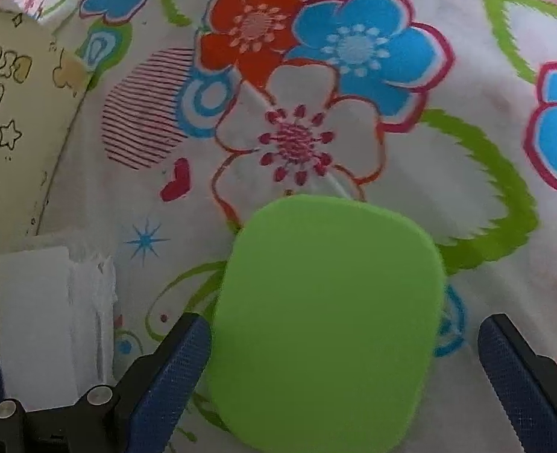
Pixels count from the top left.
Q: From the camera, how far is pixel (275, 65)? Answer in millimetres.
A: 147 mm
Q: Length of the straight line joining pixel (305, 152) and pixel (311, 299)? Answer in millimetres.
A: 53 mm
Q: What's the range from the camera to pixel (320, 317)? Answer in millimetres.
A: 115 mm
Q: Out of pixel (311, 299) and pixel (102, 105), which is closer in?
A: Pixel (311, 299)
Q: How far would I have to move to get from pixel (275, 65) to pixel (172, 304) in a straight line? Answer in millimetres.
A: 105 mm
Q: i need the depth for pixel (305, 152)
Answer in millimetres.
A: 135 mm
